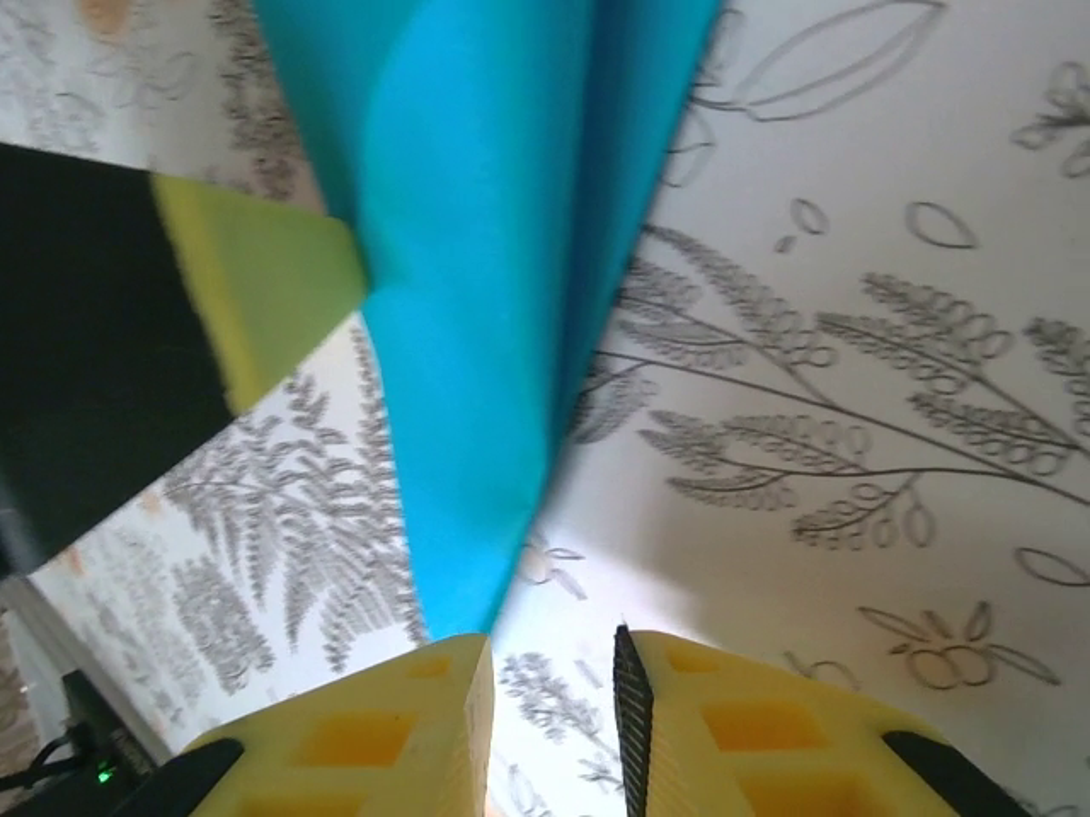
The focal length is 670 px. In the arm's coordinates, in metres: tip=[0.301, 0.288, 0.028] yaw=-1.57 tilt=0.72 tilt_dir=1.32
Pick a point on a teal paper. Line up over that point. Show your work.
Teal paper: at (486, 137)
Spot straight below the gripper: (629, 605)
Error right in the image ≈ -0.018 m
Error up in the image ≈ 0.071 m
Image right, in the arm's axes = (cos(yaw), sin(yaw)) = (cos(-1.57), sin(-1.57)) = (0.001, -1.000)
Image up, in the arm's axes = (-sin(yaw), cos(yaw)) = (1.000, 0.001)
Move = error right × image right + error up × image up = -0.018 × (0.001, -1.000) + 0.071 × (1.000, 0.001) = (0.071, 0.018) m
New position = tip + move = (0.301, 0.288) + (0.071, 0.018) = (0.372, 0.306) m
Distance to move = √(0.071² + 0.018²) = 0.073 m
Already lined up (within 0.02 m)? 0.073 ≥ 0.02, so no
